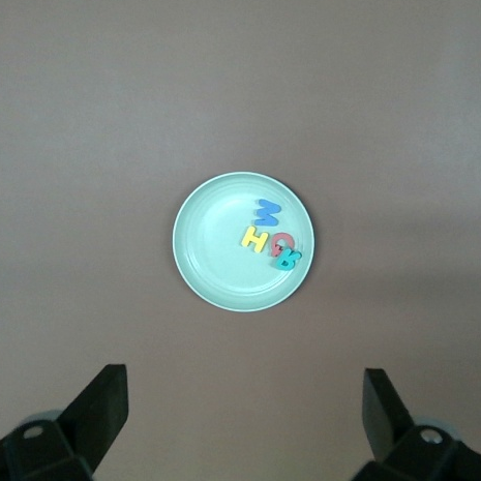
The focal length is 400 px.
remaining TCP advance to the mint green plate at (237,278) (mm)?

Close to 426 mm.

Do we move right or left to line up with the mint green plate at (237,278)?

Looks like left.

